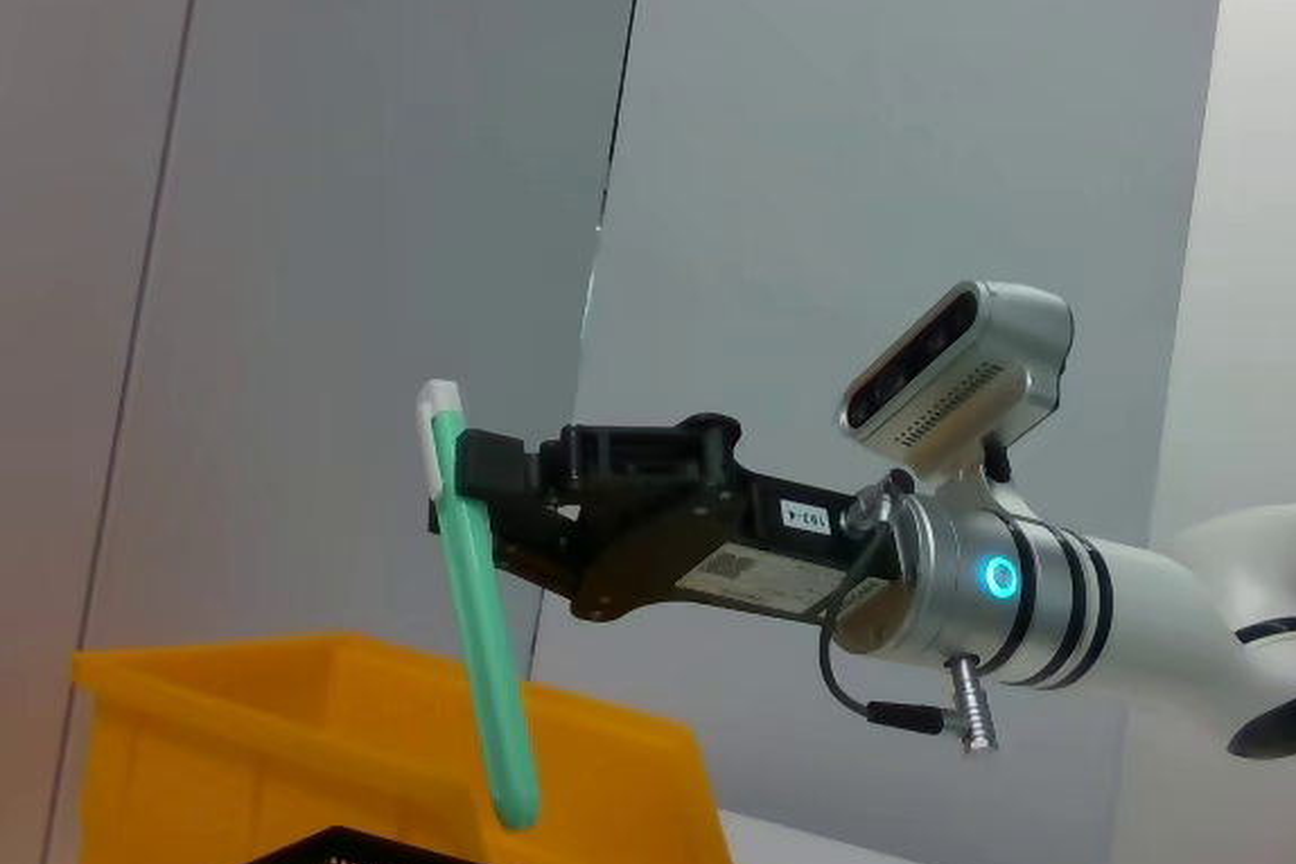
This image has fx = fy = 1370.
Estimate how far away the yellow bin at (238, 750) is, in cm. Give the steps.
Real size ≈ 22.0 cm
Opposite edges: (89, 765), (703, 765)
Size in the image = 703 - 89 = 614 px
Distance = focal length × real size / size in the image = 1370 × 22.0 / 614 = 49.1 cm
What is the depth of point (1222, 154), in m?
2.592
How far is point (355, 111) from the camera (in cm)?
70.6
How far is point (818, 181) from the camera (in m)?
0.958
